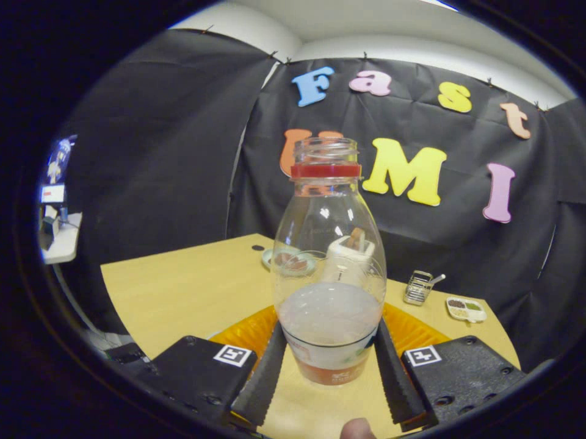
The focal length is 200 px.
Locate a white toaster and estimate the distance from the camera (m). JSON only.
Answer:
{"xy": [348, 256], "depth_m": 0.084}

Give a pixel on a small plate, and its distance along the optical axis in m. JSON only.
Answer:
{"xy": [287, 261], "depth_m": 0.094}

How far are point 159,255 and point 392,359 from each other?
77.2cm

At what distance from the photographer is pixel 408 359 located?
0.053 metres

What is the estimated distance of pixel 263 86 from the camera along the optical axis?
3.612 feet

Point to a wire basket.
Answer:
(419, 288)

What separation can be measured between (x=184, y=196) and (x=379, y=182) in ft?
3.210

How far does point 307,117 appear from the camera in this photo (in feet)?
3.289

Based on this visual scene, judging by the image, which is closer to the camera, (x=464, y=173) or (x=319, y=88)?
(x=464, y=173)

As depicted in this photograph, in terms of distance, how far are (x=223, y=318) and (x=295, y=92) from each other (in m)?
1.386

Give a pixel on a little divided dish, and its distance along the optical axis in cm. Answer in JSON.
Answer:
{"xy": [466, 309], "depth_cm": 40.3}

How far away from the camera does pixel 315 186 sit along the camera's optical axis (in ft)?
0.295

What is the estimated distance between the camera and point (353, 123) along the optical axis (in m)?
0.858

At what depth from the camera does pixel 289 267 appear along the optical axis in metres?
0.093

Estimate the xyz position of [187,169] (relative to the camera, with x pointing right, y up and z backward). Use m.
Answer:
(-0.581, 0.308, -0.943)

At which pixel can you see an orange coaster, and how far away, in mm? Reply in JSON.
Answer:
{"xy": [415, 332], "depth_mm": 78}

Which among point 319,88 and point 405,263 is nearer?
point 405,263

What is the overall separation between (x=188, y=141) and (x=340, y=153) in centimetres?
110.5

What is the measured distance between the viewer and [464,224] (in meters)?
0.591

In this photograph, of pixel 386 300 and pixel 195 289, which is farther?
pixel 386 300

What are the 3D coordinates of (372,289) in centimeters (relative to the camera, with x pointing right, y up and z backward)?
(3.7, -3.9, -8.7)

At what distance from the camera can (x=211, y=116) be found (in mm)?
945

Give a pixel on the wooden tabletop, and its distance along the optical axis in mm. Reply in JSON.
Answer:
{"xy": [177, 299], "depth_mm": 400}
